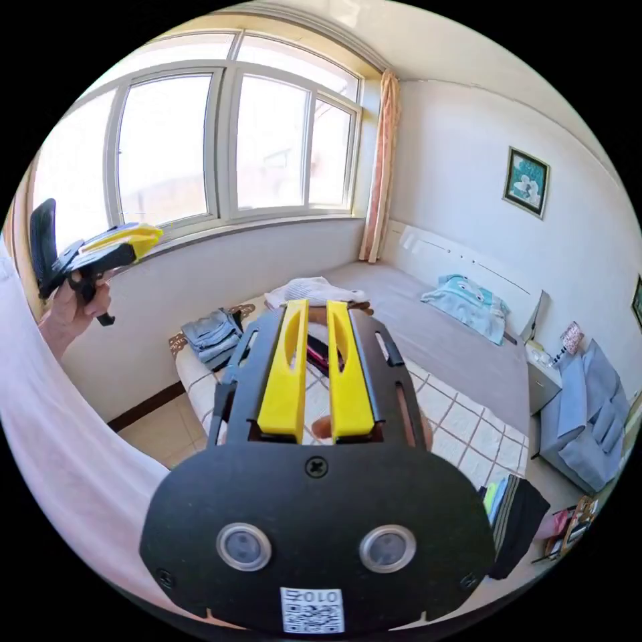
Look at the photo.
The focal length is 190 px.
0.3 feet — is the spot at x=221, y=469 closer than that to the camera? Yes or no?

Yes

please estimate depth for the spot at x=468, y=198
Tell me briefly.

Roughly 4.2 feet.

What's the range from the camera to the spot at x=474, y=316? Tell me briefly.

It's about 4.5 feet away.

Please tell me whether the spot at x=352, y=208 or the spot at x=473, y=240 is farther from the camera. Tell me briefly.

The spot at x=352, y=208 is farther.

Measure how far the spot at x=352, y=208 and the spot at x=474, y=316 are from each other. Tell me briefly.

Somewhere around 5.8 feet.

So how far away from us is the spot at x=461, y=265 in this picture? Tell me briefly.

5.2 feet or so.

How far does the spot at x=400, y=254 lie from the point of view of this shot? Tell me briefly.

It's about 6.6 feet away.

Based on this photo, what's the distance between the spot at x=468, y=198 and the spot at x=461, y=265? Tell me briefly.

I'd say 2.4 feet.

